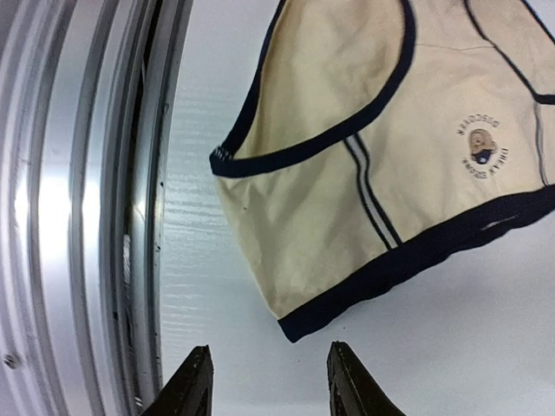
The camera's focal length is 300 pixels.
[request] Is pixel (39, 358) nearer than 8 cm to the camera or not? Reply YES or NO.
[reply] NO
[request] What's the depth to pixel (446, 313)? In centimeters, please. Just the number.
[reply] 15.1
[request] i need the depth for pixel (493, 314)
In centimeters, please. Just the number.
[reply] 15.5
